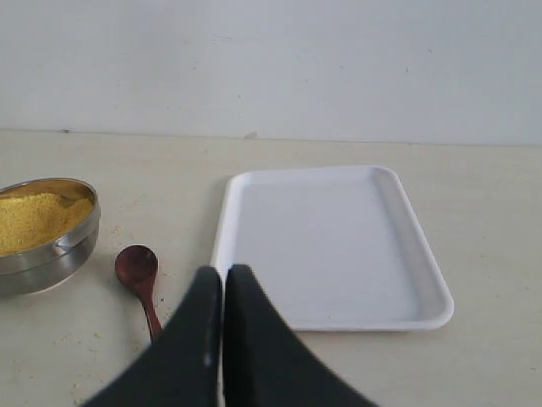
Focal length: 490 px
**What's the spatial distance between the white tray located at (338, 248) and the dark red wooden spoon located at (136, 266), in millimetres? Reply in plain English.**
They're about 192 millimetres apart.

